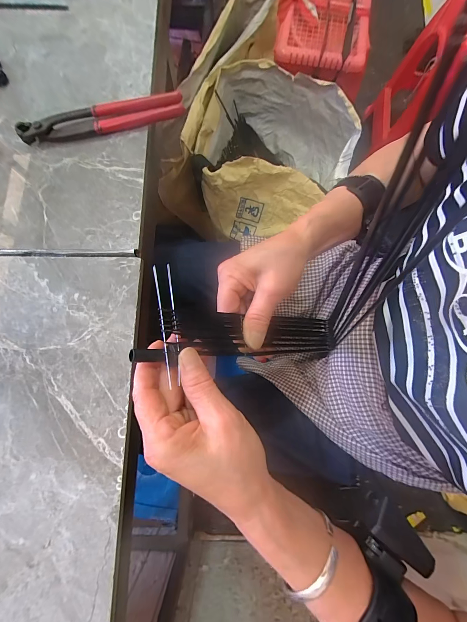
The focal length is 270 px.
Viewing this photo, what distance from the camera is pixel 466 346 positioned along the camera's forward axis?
20.9 centimetres

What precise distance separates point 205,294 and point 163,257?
0.313 feet

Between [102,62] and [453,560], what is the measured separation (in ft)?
4.65

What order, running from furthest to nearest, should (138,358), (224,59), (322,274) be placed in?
1. (224,59)
2. (322,274)
3. (138,358)

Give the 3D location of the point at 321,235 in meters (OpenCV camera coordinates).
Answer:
(0.090, -0.077, 0.274)

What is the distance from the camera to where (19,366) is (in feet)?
0.94

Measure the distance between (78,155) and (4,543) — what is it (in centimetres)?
42.1

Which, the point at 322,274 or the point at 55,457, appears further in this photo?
the point at 322,274

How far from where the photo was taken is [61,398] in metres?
0.28

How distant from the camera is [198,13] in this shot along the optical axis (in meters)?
1.13

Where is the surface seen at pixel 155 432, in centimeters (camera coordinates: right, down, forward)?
(-5.1, 8.0, 17.7)

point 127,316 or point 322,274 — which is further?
point 322,274

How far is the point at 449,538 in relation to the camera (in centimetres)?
87.4

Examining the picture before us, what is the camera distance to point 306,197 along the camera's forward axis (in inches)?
20.36

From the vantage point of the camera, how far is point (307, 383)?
43.0 cm

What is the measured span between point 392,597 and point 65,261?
1.372 feet

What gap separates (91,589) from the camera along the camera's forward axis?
24.6cm

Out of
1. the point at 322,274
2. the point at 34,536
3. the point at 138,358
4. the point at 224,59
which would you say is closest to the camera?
the point at 138,358

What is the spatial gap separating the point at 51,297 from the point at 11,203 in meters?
0.13

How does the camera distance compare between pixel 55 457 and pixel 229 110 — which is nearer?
pixel 55 457

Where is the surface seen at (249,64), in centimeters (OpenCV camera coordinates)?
(3.2, -49.7, 54.1)

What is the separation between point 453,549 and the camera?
0.83m

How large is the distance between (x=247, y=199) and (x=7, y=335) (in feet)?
1.45
